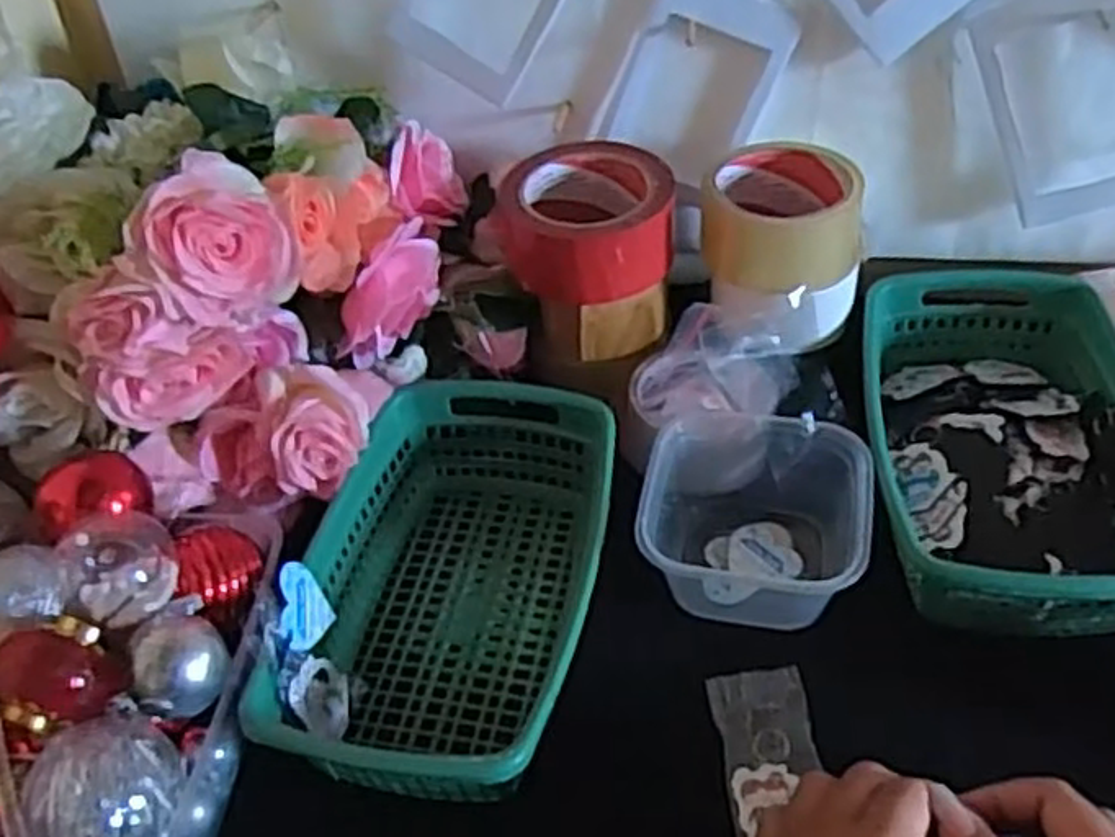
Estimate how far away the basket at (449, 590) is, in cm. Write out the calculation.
Opposite edges: (533, 386), (363, 786)
Real size ≈ 23.5 cm
Size in pixels = √((533 − 363)² + (786 − 386)²) = 435 px
Focal length ≈ 1050 px
Depth = focal length × real size ÷ size in pixels = 1050 × 23.5 ÷ 435 = 56.7 cm
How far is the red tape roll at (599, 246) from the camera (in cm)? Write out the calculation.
Opposite edges: (492, 221), (673, 221)
Real size ≈ 11.1 cm
Size in pixels = 673 − 492 = 181 px
Depth = focal length × real size ÷ size in pixels = 1050 × 11.1 ÷ 181 = 64.4 cm
